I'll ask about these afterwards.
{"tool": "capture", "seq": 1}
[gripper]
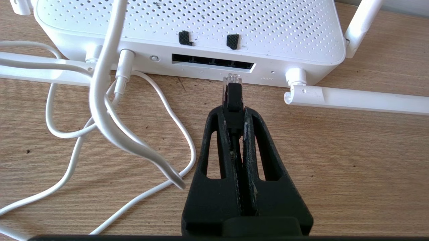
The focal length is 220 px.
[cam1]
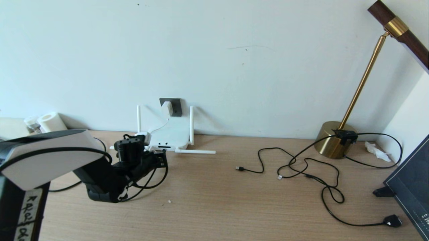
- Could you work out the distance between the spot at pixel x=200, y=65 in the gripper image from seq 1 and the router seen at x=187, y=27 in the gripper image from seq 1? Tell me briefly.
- Looks like 2.7 cm.
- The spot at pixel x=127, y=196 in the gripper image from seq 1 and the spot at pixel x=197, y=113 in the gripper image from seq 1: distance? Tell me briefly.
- Just about 7.2 cm.
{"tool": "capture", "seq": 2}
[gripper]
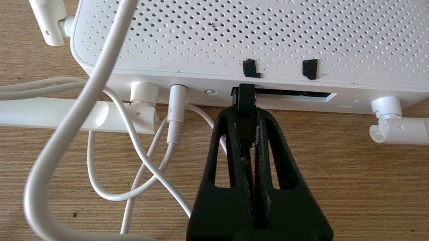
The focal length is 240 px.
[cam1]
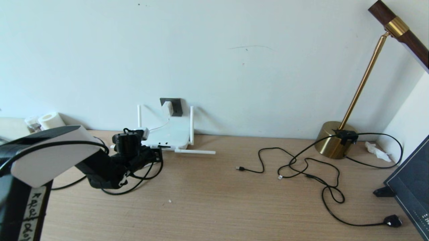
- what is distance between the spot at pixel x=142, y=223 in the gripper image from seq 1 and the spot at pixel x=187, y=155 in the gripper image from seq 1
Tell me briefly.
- About 4.9 cm, straight-line.
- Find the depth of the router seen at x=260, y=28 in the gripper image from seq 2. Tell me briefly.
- About 13.2 cm from the camera.
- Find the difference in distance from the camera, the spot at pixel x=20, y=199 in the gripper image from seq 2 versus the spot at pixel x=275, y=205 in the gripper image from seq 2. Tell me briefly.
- 5.3 cm, approximately.
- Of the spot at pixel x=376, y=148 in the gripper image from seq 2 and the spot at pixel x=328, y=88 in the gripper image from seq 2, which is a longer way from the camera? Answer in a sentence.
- I think the spot at pixel x=376, y=148 in the gripper image from seq 2.
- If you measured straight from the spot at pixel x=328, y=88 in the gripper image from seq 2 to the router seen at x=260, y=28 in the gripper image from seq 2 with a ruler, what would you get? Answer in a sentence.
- It's about 4.9 cm.
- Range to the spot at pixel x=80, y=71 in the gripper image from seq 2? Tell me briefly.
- Depth: 15.8 cm.
